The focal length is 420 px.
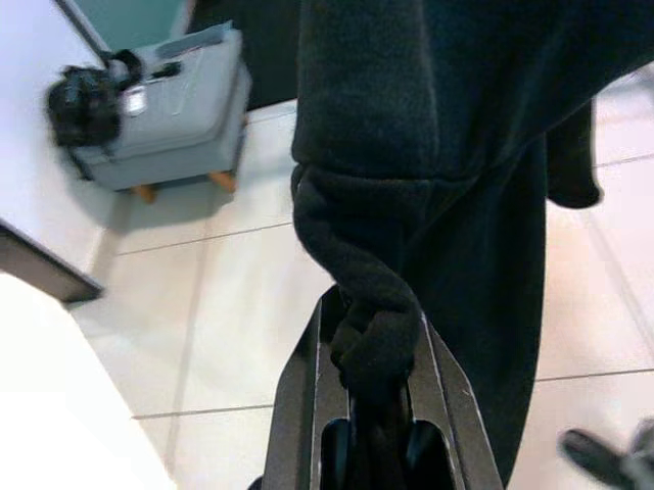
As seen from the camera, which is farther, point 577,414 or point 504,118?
point 577,414

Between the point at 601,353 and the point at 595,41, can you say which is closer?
the point at 595,41

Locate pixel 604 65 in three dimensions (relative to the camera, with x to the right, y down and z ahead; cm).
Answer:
(6.0, -3.9, 9.1)

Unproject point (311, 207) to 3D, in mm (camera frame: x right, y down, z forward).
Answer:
(-4, -7, 78)

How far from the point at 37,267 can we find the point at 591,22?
125.4 cm

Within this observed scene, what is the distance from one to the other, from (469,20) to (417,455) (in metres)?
0.08

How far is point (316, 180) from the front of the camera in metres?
0.08

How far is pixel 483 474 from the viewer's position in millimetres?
61

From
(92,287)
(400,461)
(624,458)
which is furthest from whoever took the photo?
(92,287)

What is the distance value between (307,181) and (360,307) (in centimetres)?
2.6

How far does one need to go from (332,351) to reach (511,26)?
72mm

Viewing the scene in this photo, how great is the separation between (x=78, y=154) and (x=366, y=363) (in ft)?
4.04

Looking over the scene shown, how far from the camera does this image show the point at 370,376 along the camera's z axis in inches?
2.76

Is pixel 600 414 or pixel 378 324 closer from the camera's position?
pixel 378 324

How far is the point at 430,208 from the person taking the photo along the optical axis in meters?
0.09

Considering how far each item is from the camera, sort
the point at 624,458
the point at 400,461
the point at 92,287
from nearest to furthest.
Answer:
the point at 400,461 → the point at 624,458 → the point at 92,287

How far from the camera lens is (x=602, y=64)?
91 millimetres

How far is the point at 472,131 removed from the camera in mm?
88

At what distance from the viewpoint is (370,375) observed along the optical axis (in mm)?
70

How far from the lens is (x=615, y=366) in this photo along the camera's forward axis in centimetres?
79.5

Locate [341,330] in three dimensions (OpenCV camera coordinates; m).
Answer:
(0.002, 0.016, 0.076)

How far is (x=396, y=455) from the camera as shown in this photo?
7.0 centimetres

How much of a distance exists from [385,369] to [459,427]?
0.01 metres
